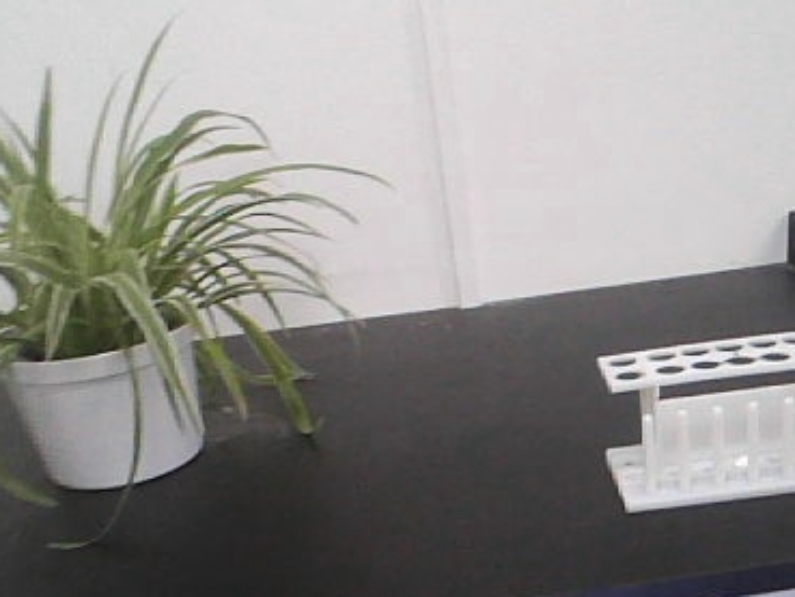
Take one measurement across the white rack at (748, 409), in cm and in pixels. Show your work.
True size: about 12.8 cm
Opposite edges: (740, 339), (759, 495)
Apparent size = sqrt((759 - 740)^2 + (495 - 339)^2) = 157 px
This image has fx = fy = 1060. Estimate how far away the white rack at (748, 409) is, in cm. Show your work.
Depth = focal length * true size / apparent size = 1060 * 12.8 / 157 = 86.4 cm
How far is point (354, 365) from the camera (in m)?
1.185
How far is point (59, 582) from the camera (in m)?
0.795
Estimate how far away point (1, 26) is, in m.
1.160
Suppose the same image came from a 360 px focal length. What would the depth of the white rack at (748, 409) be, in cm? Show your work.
Depth = focal length * true size / apparent size = 360 * 12.8 / 157 = 29.4 cm
